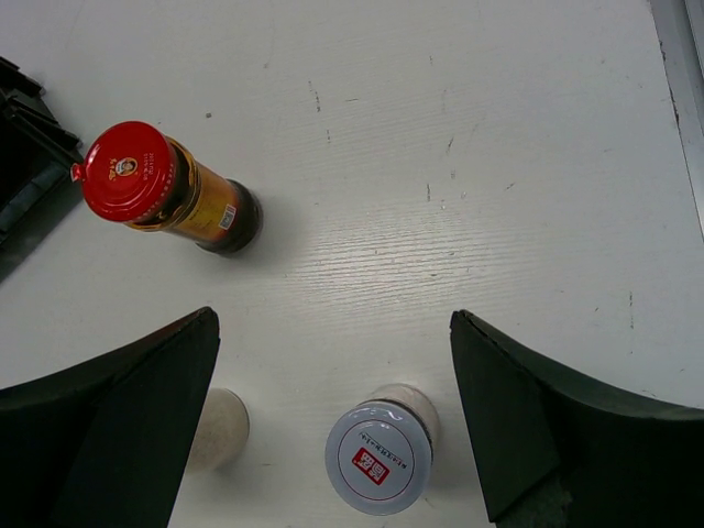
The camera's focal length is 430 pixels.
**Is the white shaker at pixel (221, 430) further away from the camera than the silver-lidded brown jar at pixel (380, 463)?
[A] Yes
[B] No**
A

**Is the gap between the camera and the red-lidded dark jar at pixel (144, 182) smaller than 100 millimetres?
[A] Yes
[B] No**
B

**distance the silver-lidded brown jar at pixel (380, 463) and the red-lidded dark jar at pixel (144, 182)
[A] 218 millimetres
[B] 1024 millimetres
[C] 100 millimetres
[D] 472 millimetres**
A

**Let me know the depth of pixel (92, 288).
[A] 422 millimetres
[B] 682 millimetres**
A

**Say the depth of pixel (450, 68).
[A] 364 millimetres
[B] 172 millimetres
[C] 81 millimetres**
A

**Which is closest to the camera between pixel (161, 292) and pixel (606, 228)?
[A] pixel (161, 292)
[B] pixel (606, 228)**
B

